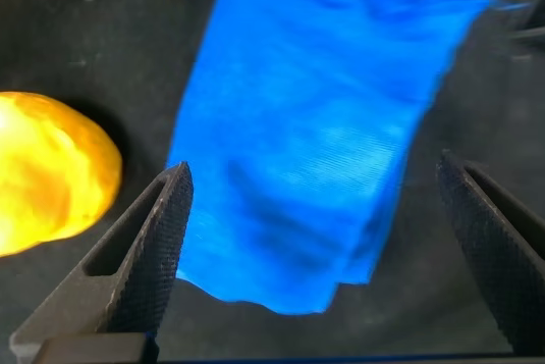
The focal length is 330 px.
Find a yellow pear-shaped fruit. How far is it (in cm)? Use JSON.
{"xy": [43, 155], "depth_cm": 13.2}
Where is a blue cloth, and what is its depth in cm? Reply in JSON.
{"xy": [319, 69], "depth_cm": 14.5}
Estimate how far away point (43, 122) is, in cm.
13.8
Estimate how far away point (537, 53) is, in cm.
17.6
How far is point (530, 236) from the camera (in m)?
0.086
